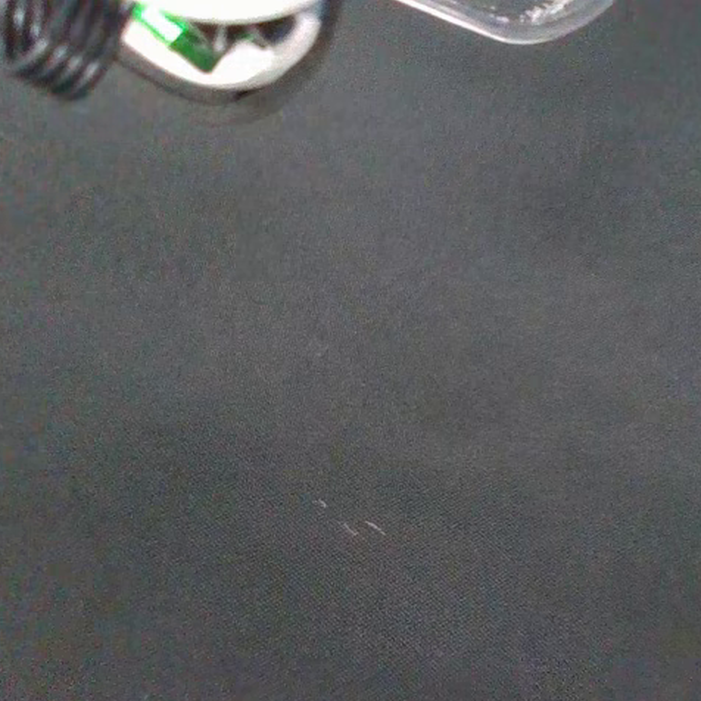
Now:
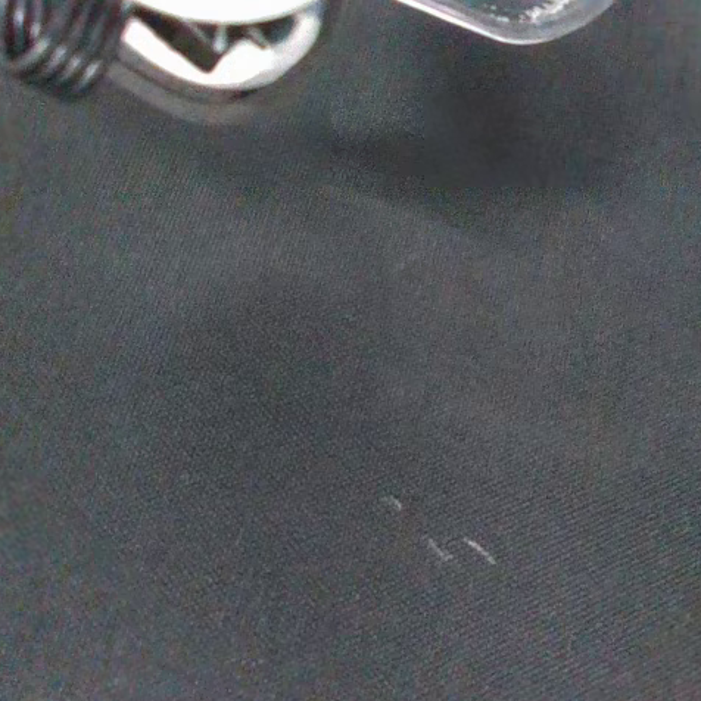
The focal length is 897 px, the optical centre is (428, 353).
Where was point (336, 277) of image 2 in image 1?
[280, 365]
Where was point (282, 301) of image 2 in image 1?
[246, 383]
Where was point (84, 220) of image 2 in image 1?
[117, 343]
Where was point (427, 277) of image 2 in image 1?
[339, 360]
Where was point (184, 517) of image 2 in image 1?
[194, 523]
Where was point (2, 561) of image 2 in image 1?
[84, 558]
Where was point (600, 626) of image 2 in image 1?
[458, 569]
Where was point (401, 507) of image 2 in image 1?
[326, 505]
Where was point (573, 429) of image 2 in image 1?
[437, 449]
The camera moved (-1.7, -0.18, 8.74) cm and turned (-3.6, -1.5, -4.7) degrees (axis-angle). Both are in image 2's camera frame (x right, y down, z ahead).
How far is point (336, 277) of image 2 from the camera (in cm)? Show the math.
In image 1: (280, 365)
Lens distortion: small
Corrected for the turn = (280, 365) rotated by (3.6, 1.5, 4.7) degrees = (306, 298)
Shift in x = 306 − 336 = -30 px
Pixels from centre = 306 − 428 = -122 px
Depth = (focal length × move right − pixels from centre × move ahead) ÷ shift = (897 × (-1.7) − (-122) × 8.74) ÷ (-30) = (-1524.9 − (-1066.28)) ÷ (-30) = -458.62 ÷ (-30) = 15.3 cm
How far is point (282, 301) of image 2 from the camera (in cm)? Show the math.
In image 1: (246, 383)
Lens distortion: small
Corrected for the turn = (246, 383) rotated by (3.6, 1.5, 4.7) degrees = (271, 313)
Shift in y = 313 − 301 = 12 px
Pixels from centre = 313 − 353 = -40 px
Depth = (focal length × move down − pixels from centre × move ahead) ÷ shift = (897 × (-0.18) − (-40) × 8.74) ÷ 12 = (-161.46 − (-349.6)) ÷ 12 = 188.14 ÷ 12 = 15.7 cm
